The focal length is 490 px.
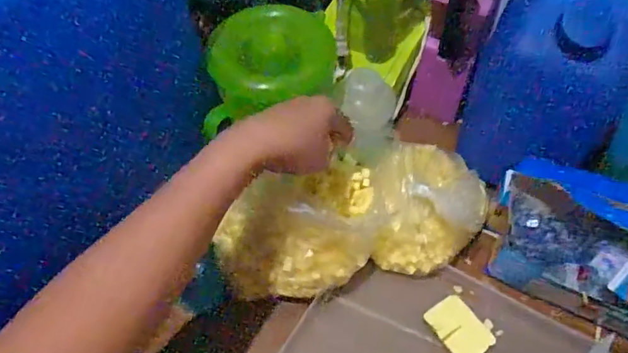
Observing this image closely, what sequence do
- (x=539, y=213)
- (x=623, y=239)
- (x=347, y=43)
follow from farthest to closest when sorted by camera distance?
(x=347, y=43), (x=539, y=213), (x=623, y=239)

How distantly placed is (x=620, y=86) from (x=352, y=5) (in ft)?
1.041

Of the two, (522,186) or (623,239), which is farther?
(522,186)

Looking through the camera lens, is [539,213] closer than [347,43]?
Yes

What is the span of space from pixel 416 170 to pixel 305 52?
0.175 metres

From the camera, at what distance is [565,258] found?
49.0cm

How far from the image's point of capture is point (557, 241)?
495 mm

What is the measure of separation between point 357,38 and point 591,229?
0.353 m

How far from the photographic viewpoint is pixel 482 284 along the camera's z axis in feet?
1.734

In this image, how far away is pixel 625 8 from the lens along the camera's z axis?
0.490 meters

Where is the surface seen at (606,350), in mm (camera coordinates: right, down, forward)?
(297, 178, 473)

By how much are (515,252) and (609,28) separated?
0.261 meters

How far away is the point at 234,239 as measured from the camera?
51.6cm

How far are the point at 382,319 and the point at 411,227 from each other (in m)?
0.102

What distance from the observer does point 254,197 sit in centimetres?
51.4

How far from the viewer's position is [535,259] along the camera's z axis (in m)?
0.505

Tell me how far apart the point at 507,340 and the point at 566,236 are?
0.125 m

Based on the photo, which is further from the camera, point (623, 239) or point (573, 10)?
point (573, 10)

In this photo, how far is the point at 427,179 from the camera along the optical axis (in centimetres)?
52.9

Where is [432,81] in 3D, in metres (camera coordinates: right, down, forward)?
(0.152, -0.122, 0.620)

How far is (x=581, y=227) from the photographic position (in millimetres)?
480

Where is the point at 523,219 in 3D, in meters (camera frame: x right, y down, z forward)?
(0.225, 0.046, 0.507)

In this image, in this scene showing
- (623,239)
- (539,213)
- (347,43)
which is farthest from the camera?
(347,43)
